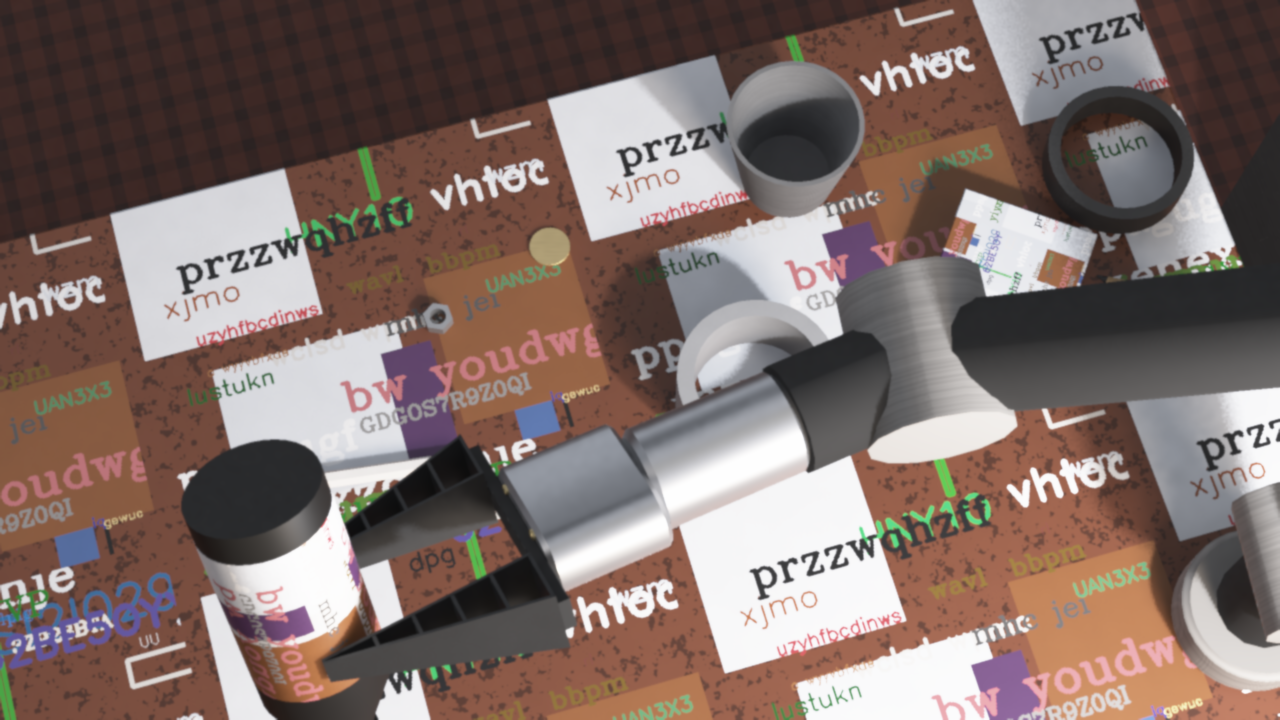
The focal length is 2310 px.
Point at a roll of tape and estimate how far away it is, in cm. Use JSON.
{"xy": [1136, 109], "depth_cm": 146.1}
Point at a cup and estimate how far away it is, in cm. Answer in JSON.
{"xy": [793, 135], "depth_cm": 146.1}
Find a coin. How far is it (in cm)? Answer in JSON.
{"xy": [549, 246], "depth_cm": 143.8}
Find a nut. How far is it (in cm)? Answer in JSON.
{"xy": [434, 311], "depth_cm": 142.0}
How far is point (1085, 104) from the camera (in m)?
1.448
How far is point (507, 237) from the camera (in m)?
1.442
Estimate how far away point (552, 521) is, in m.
0.993
